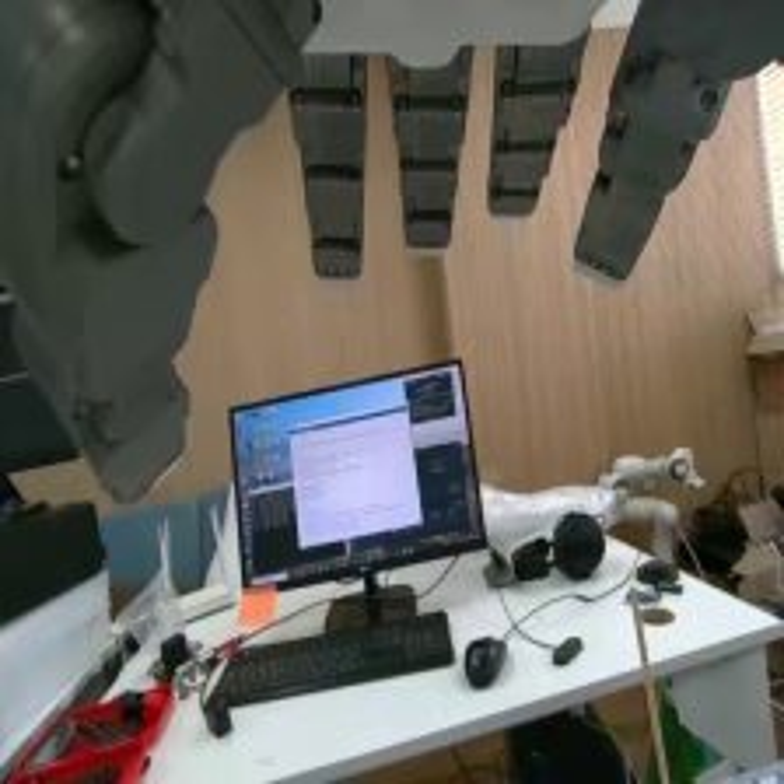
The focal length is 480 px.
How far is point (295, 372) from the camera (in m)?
2.712
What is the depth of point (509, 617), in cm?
94.2
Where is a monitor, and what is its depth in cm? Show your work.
Position in the image: (369, 477)
Opposite edges: (240, 506), (476, 472)
Span in pixels = √((476 - 240)² + (506 - 472)²) = 238 px
Physical span ≈ 52.3 cm
Distance from the camera = focal length × physical span / span in pixels = 480 × 52.3 / 238 = 105.5 cm
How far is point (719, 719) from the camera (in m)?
0.783
